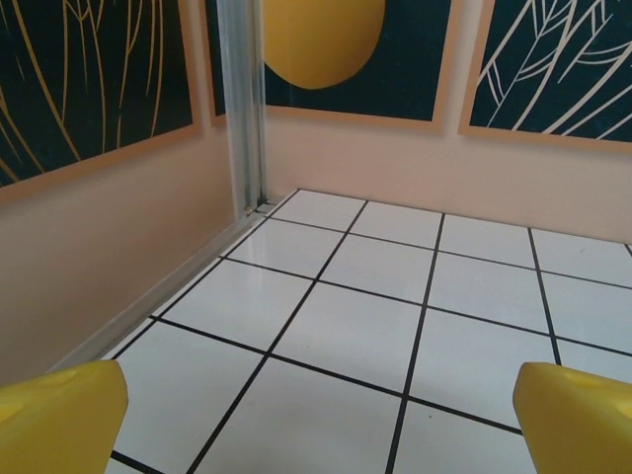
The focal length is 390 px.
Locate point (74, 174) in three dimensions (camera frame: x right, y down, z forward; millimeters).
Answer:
(-196, -53, 317)

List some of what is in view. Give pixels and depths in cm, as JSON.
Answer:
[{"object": "aluminium post", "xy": [242, 109], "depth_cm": 50.8}]

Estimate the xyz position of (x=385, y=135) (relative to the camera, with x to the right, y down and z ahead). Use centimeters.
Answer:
(8.9, -12.9, 48.5)

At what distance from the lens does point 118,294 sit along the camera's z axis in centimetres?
37.5

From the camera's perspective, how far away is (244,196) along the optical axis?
560 millimetres

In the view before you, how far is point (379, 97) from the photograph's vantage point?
467 mm

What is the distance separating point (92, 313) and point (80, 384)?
1.015 feet

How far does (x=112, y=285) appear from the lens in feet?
1.207

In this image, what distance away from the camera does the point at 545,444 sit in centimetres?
8.0

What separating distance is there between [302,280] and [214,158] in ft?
0.740

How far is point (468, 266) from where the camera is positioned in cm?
39.3

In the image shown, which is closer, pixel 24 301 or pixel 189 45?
pixel 24 301

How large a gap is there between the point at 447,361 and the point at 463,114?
0.291 metres

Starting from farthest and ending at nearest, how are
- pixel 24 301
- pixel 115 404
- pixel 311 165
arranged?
pixel 311 165 → pixel 24 301 → pixel 115 404

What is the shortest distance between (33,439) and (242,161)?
1.626 ft

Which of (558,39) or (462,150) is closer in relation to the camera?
(558,39)

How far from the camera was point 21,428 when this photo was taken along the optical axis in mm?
66

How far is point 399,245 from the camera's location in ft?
1.399
